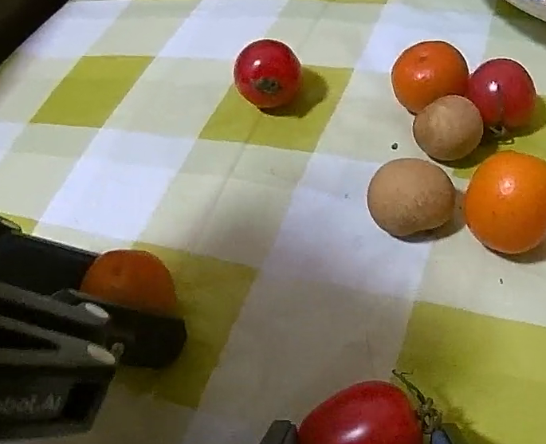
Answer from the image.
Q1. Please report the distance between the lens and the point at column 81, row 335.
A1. Close to 13.2 centimetres.

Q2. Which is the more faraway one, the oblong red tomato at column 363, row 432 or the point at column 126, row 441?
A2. The point at column 126, row 441 is the more distant one.

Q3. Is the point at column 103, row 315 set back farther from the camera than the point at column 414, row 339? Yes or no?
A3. no

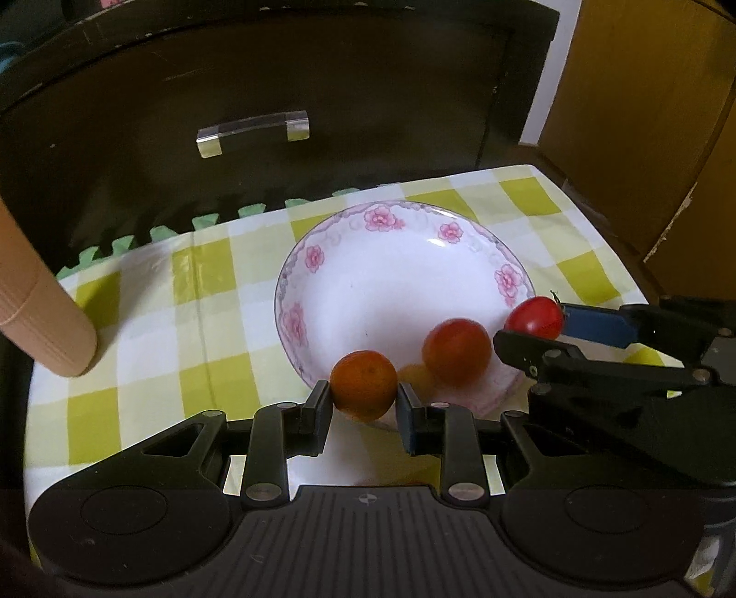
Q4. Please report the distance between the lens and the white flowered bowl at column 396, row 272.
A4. Close to 26.2 centimetres.

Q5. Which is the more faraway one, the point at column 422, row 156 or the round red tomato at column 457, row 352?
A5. The point at column 422, row 156 is the more distant one.

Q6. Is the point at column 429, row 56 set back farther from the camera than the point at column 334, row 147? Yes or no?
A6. no

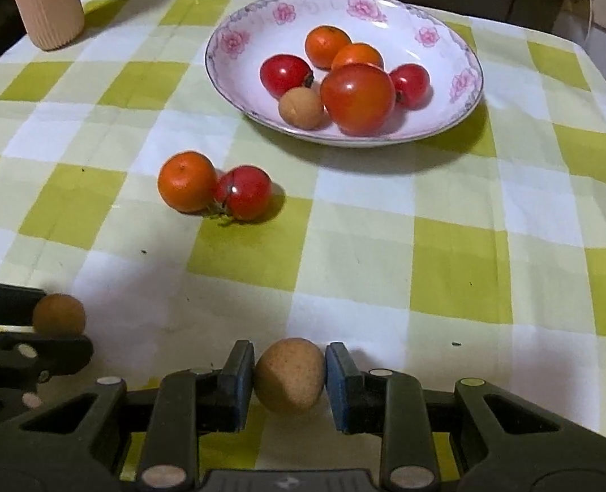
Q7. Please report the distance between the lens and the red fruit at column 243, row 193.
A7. Close to 20.3 centimetres.

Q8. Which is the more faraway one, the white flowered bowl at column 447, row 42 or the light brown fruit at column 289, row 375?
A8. The white flowered bowl is the more distant one.

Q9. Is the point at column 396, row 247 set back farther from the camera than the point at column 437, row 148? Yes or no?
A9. no

